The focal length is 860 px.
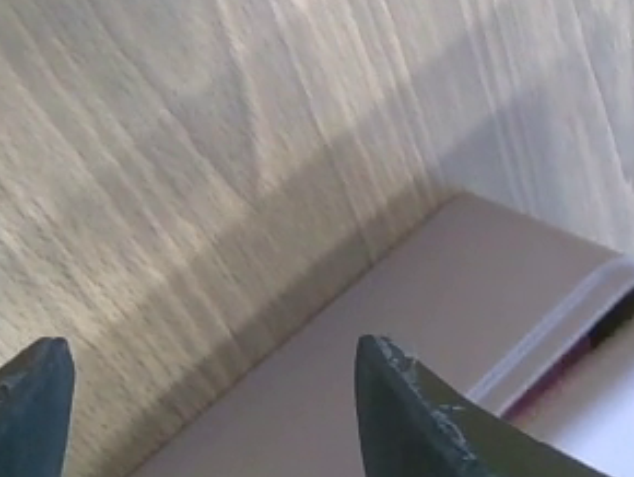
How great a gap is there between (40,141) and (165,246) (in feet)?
0.137

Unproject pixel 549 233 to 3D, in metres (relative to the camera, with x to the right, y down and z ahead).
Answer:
(0.061, -0.001, 0.234)

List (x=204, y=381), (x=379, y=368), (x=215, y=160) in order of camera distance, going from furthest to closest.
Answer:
(x=204, y=381) → (x=215, y=160) → (x=379, y=368)

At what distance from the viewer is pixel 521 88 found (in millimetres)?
265

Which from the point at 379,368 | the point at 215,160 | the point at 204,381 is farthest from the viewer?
the point at 204,381

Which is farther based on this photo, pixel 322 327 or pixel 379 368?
pixel 322 327

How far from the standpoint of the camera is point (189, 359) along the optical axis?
213mm

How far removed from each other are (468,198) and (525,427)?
87mm

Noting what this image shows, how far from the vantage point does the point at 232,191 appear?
20.3 cm

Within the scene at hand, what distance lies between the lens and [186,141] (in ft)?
0.619

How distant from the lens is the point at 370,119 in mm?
226

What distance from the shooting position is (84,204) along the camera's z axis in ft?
0.579

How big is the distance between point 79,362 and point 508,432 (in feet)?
0.380

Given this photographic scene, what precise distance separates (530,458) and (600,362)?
11.4cm

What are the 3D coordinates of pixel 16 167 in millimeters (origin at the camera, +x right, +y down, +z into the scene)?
(-59, -14, 163)

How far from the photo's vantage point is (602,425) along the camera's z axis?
19.2 cm

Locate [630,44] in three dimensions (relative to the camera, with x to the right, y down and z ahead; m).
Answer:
(0.103, -0.064, 0.297)

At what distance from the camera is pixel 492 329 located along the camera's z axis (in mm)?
214

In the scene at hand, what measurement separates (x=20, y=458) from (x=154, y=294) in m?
0.088

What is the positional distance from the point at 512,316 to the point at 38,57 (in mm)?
127

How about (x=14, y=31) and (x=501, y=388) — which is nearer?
(x=14, y=31)

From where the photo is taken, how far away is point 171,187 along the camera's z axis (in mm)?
190
